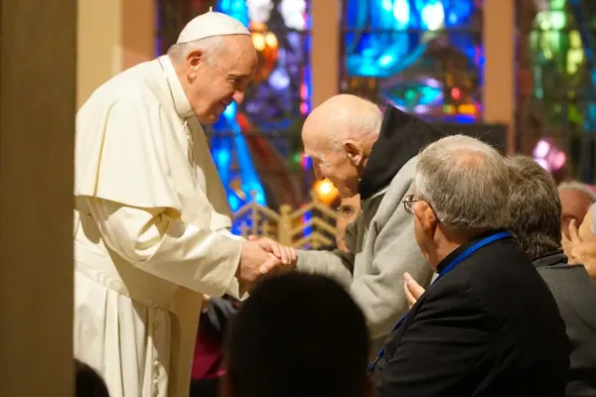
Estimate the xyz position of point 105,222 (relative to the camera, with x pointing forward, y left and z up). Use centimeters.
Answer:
(727, 66, -8)

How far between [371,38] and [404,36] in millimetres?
327

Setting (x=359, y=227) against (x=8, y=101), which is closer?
(x=8, y=101)

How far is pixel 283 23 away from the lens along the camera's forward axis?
784 inches

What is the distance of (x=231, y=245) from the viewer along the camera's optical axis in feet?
24.5

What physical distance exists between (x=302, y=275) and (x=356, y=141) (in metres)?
3.99

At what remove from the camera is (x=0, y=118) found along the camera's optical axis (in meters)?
3.65

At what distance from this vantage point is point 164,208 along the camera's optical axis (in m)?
7.31

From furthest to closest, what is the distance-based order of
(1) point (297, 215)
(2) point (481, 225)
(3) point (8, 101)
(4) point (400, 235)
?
(1) point (297, 215), (4) point (400, 235), (2) point (481, 225), (3) point (8, 101)

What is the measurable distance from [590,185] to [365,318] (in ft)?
51.2

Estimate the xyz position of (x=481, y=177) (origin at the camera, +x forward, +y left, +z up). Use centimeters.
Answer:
(574, -50, 6)

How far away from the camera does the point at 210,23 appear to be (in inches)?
308

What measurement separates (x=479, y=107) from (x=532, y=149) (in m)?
0.65

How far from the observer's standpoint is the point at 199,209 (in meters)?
7.65

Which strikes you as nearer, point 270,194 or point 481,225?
point 481,225

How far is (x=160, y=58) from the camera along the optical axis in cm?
799

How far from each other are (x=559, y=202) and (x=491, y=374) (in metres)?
1.22

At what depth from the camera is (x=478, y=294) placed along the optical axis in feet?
18.1

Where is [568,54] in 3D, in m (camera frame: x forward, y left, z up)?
(20.03, -2.58, 1.38)

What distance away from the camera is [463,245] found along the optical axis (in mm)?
5802

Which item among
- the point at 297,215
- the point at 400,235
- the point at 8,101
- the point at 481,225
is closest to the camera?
the point at 8,101

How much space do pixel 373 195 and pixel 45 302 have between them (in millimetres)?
3696

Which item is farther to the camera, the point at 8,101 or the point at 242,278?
the point at 242,278
